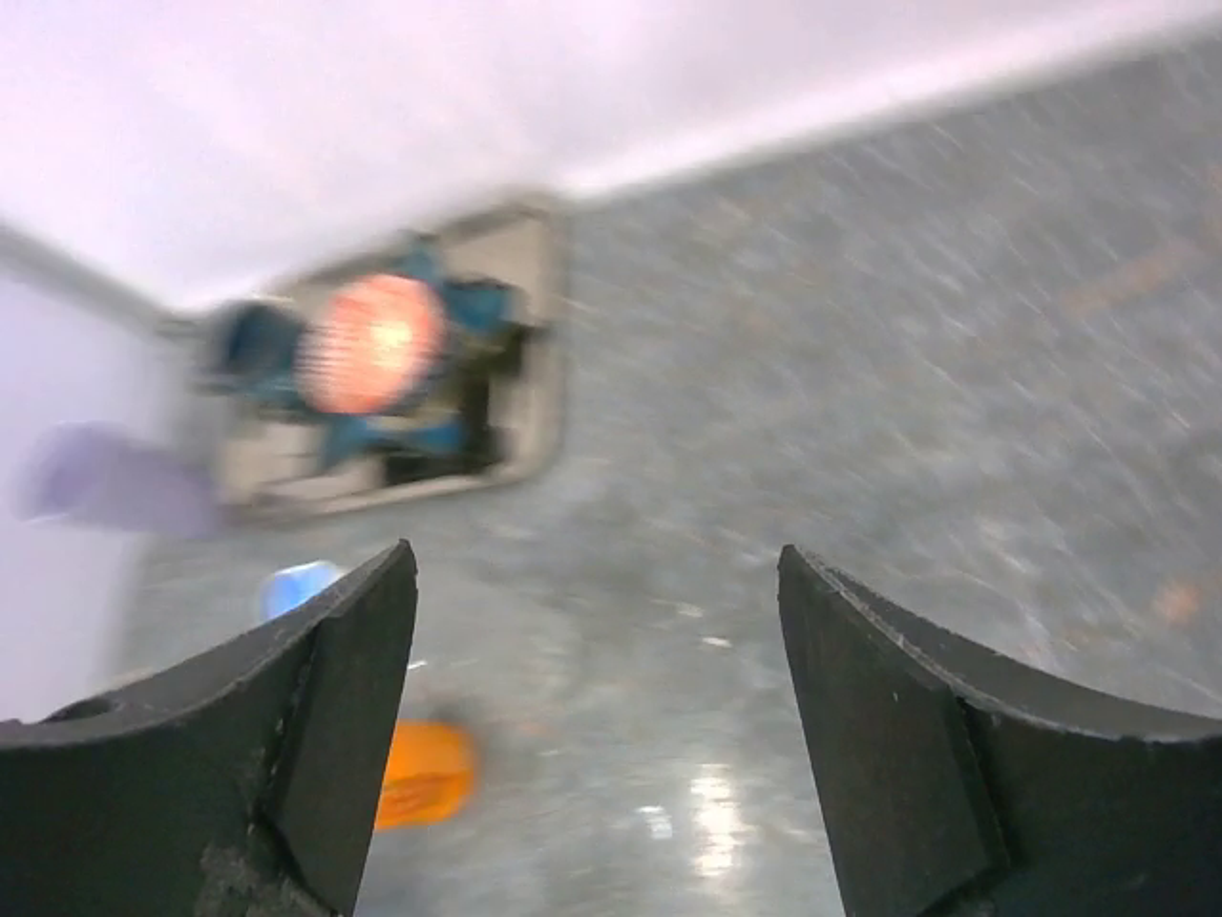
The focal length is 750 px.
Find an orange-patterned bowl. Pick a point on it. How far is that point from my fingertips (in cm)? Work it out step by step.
Where the fingertips would meet: pixel (597, 564), depth ~ 14.9 cm
Orange-patterned bowl: pixel (375, 339), depth ~ 61.4 cm
Forward = object depth - fingertip depth = 61.4 - 14.9 = 46.5 cm
Right of the fingertips ~ -18.9 cm
Down from the fingertips ~ -12.0 cm
Straight-line distance = sqrt(forward**2 + right**2 + down**2) = sqrt(46.5**2 + (-18.9)**2 + (-12.0)**2) = 51.6 cm
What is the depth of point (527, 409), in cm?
56.3
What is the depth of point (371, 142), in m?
0.60
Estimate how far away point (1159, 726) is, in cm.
6.3
